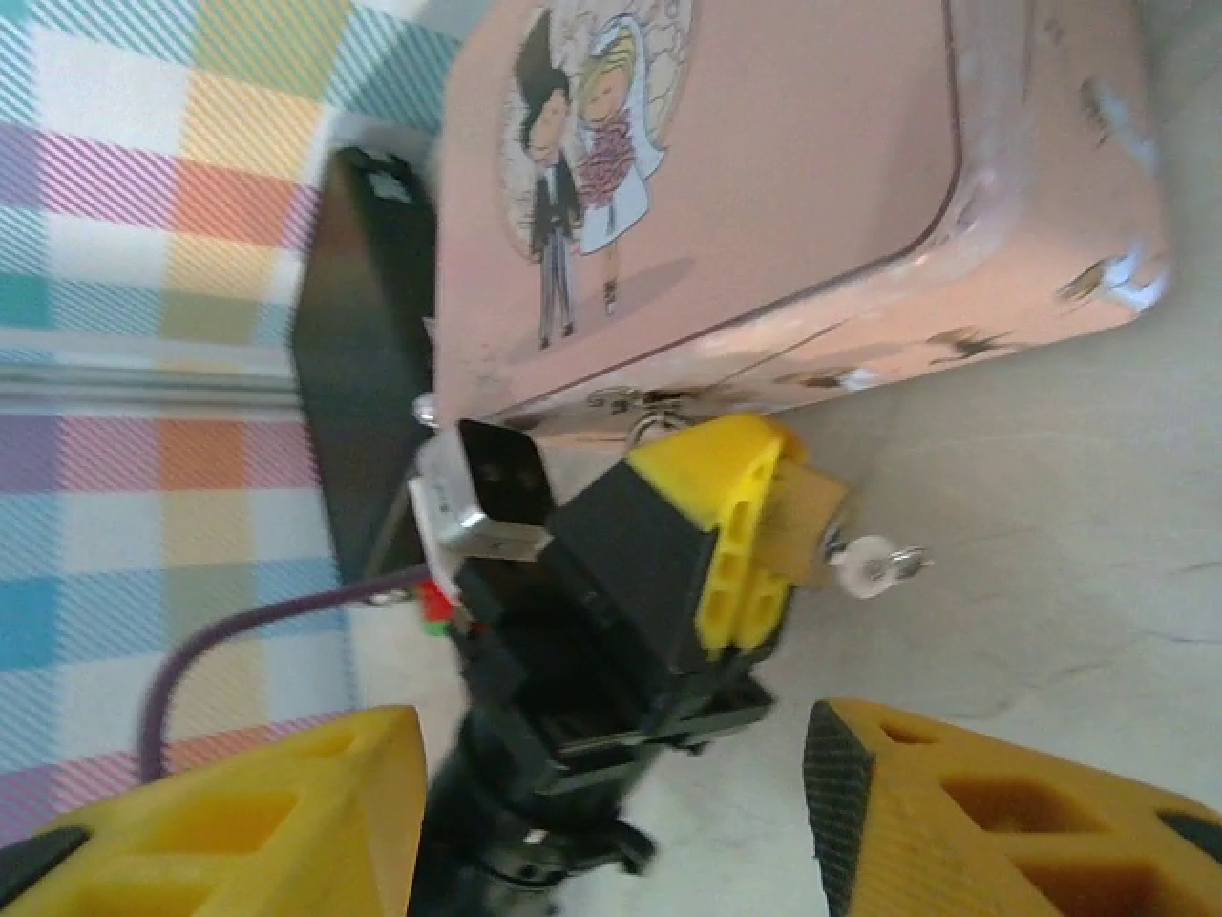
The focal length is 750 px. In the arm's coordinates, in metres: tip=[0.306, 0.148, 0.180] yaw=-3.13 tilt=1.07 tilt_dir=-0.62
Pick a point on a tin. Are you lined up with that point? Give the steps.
Tin: pixel (766, 170)
Spot straight below the gripper: (1168, 624)
Error right in the picture ~ -0.038 m
Error up in the picture ~ 0.107 m
Picture right, in the arm's axes = (cos(yaw), sin(yaw)) = (cos(-3.13), sin(-3.13)) = (-1.000, -0.012)
Picture up, in the arm's axes = (-sin(yaw), cos(yaw)) = (0.012, -1.000)
Move = error right * picture right + error up * picture up = -0.038 * (-1.000, -0.012) + 0.107 * (0.012, -1.000) = (0.039, -0.107) m
Goal = tip + move = (0.306, 0.148) + (0.039, -0.107) = (0.345, 0.041) m
Length of the move = sqrt(0.039**2 + (-0.107)**2) = 0.114 m
Lined up (within 0.02 m)? 0.114 >= 0.02, so no
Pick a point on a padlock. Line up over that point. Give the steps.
Padlock: pixel (818, 512)
Spot straight below the gripper: (1168, 624)
Error right in the picture ~ -0.051 m
Error up in the picture ~ 0.030 m
Picture right, in the arm's axes = (cos(yaw), sin(yaw)) = (cos(-3.13), sin(-3.13)) = (-1.000, -0.012)
Picture up, in the arm's axes = (-sin(yaw), cos(yaw)) = (0.012, -1.000)
Move = error right * picture right + error up * picture up = -0.051 * (-1.000, -0.012) + 0.030 * (0.012, -1.000) = (0.051, -0.029) m
Goal = tip + move = (0.306, 0.148) + (0.051, -0.029) = (0.357, 0.119) m
Length of the move = sqrt(0.051**2 + (-0.029)**2) = 0.059 m
Lined up before the move (within 0.02 m)? 0.059 >= 0.02, so no
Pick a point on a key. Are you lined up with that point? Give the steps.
Key: pixel (883, 564)
Spot straight below the gripper: (1168, 624)
Error right in the picture ~ -0.039 m
Error up in the picture ~ 0.016 m
Picture right, in the arm's axes = (cos(yaw), sin(yaw)) = (cos(-3.13), sin(-3.13)) = (-1.000, -0.012)
Picture up, in the arm's axes = (-sin(yaw), cos(yaw)) = (0.012, -1.000)
Move = error right * picture right + error up * picture up = -0.039 * (-1.000, -0.012) + 0.016 * (0.012, -1.000) = (0.039, -0.016) m
Goal = tip + move = (0.306, 0.148) + (0.039, -0.016) = (0.345, 0.132) m
Length of the move = sqrt(0.039**2 + (-0.016)**2) = 0.042 m
Lined up (within 0.02 m)? 0.042 >= 0.02, so no
